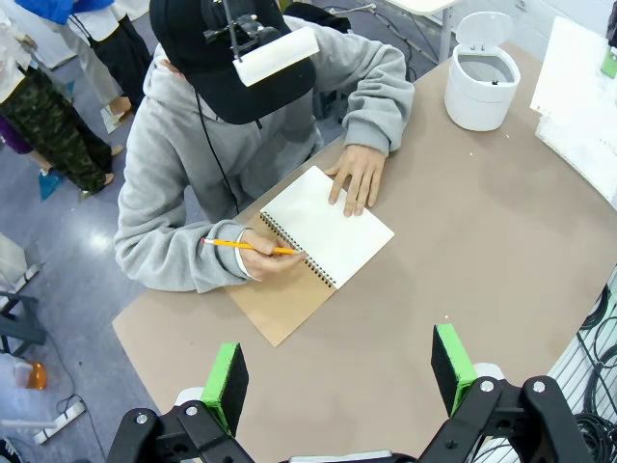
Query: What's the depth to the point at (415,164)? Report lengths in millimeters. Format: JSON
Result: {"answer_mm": 638}
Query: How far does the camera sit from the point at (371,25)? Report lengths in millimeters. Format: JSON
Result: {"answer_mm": 2093}
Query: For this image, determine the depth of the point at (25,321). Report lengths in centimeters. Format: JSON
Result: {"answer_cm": 152.3}
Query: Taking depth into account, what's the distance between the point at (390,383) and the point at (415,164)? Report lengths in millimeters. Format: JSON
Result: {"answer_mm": 398}
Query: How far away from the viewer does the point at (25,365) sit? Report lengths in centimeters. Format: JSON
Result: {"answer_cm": 130.6}
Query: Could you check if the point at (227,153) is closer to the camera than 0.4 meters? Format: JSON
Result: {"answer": false}
